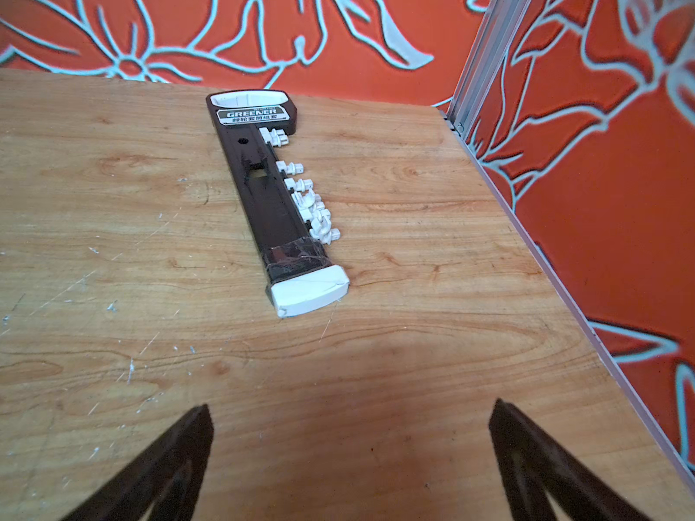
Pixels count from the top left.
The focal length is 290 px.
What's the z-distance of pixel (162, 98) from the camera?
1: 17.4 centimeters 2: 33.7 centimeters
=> 2
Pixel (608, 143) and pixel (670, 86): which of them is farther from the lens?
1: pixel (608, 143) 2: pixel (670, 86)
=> 1
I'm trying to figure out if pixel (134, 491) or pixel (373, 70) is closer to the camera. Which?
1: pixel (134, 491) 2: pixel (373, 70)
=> 1
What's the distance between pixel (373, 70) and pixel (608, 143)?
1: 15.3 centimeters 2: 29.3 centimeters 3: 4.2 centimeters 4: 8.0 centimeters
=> 2
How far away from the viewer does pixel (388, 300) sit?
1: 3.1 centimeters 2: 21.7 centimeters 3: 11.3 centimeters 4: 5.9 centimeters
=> 2
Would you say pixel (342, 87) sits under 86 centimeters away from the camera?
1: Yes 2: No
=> 1
